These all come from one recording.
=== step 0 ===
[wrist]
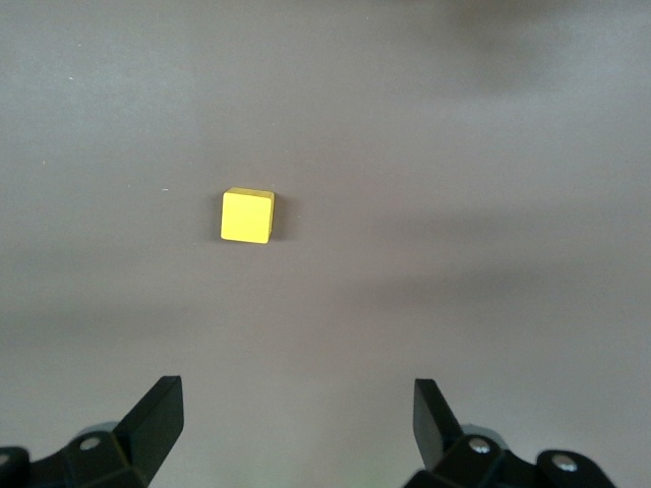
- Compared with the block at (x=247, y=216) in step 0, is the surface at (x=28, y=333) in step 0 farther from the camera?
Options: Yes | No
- Yes
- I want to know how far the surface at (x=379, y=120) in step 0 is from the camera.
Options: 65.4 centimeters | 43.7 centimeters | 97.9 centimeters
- 43.7 centimeters
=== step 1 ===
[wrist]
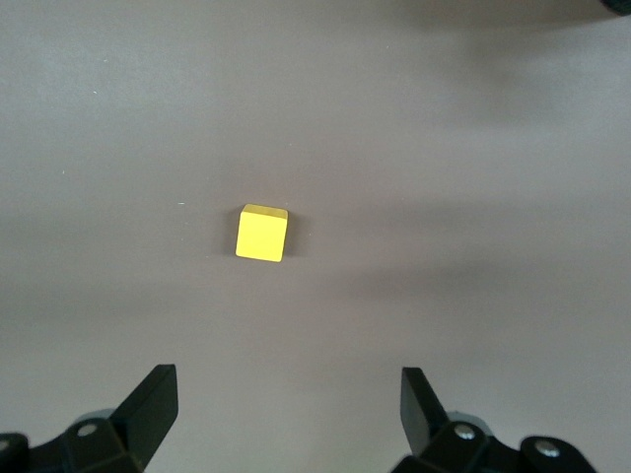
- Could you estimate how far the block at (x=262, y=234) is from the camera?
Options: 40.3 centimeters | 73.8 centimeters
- 40.3 centimeters
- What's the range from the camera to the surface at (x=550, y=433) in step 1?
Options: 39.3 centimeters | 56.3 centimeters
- 56.3 centimeters
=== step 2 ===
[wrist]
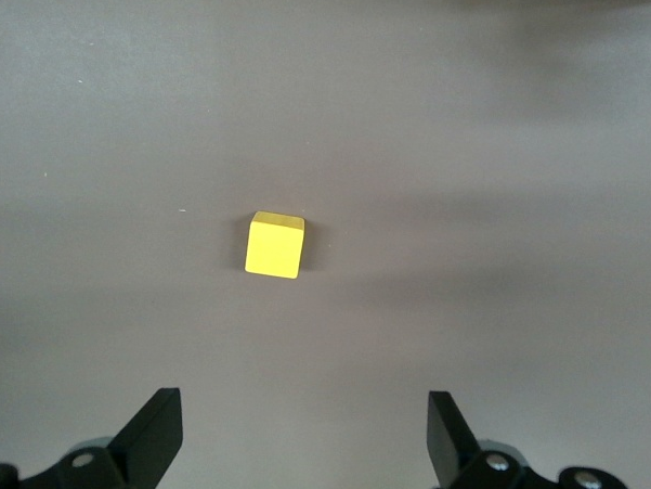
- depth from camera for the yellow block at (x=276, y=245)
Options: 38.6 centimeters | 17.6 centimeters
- 38.6 centimeters
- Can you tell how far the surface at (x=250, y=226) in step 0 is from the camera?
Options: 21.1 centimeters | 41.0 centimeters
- 41.0 centimeters
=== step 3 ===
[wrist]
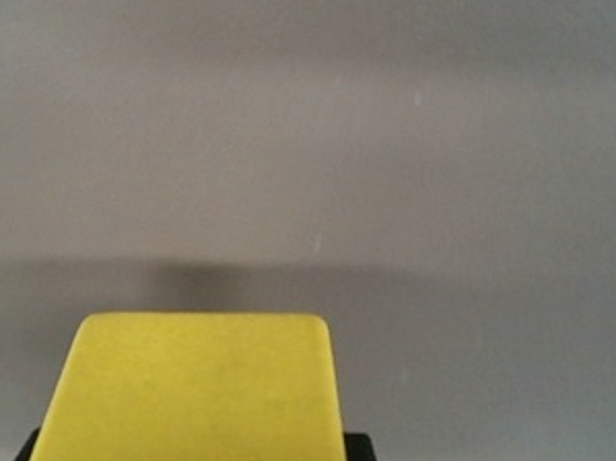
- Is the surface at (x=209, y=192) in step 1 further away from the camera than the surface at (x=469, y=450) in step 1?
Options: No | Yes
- Yes
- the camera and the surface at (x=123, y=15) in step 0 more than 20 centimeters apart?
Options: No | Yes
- Yes
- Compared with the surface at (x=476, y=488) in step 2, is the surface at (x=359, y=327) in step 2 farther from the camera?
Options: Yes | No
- Yes
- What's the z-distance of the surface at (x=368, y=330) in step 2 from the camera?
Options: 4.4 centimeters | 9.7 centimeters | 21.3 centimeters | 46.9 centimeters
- 46.9 centimeters
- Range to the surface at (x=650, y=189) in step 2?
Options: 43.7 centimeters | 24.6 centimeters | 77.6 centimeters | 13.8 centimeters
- 43.7 centimeters
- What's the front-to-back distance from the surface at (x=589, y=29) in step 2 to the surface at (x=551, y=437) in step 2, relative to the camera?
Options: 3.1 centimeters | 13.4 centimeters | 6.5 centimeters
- 13.4 centimeters
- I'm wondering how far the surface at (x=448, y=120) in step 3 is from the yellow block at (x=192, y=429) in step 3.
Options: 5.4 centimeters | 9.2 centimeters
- 9.2 centimeters
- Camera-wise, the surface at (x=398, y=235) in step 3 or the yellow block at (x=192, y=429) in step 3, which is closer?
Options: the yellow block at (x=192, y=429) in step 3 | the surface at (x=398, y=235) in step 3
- the yellow block at (x=192, y=429) in step 3
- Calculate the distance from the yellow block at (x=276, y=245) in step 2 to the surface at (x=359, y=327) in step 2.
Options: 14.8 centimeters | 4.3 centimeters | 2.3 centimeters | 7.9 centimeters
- 14.8 centimeters
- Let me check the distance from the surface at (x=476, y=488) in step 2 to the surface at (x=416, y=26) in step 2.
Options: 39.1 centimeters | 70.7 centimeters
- 39.1 centimeters
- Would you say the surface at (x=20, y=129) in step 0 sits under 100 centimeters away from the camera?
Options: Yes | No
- Yes
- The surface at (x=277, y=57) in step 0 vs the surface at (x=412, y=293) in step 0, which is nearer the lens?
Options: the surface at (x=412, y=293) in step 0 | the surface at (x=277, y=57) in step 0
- the surface at (x=277, y=57) in step 0
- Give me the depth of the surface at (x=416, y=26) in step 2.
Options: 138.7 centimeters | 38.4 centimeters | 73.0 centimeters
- 38.4 centimeters
